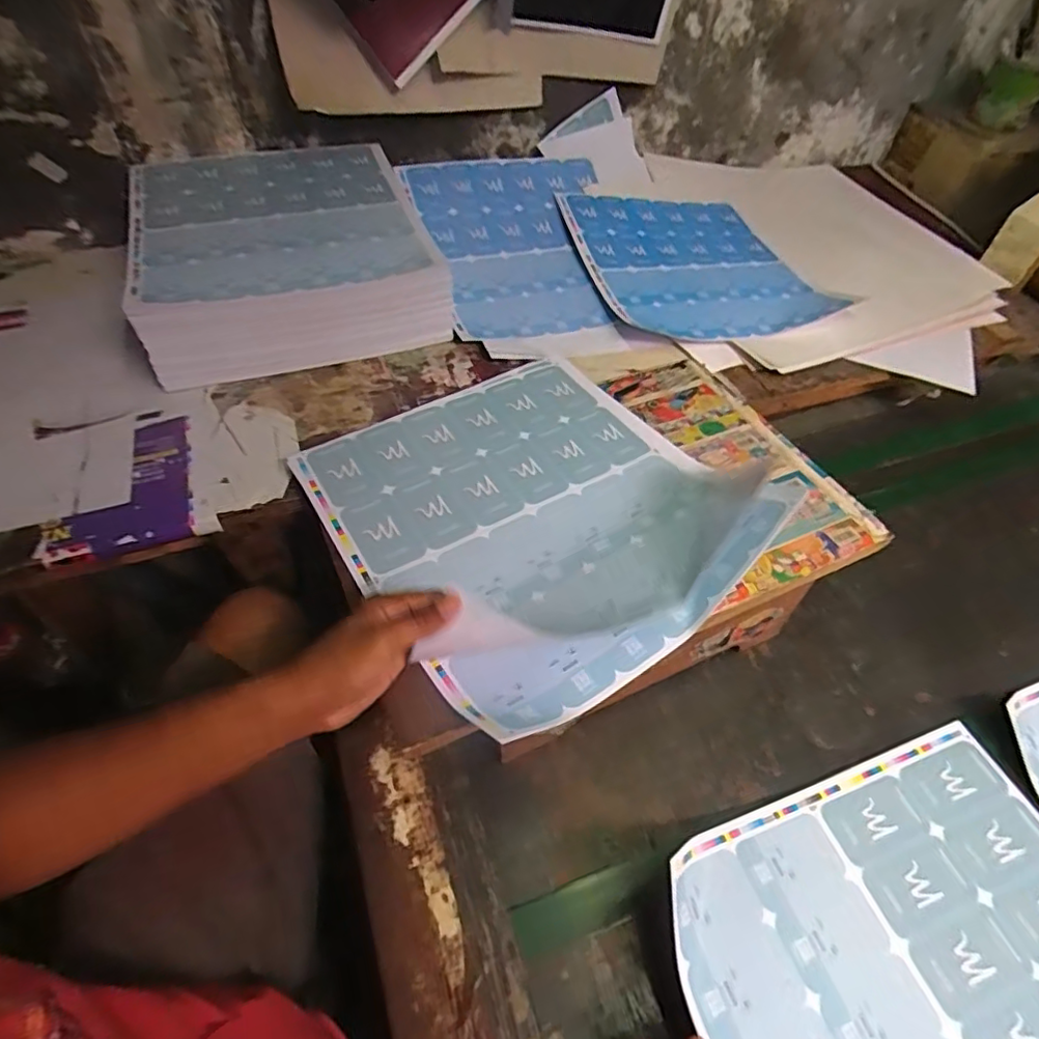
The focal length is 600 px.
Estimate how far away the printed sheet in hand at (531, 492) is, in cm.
58.6
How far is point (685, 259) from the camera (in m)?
0.920
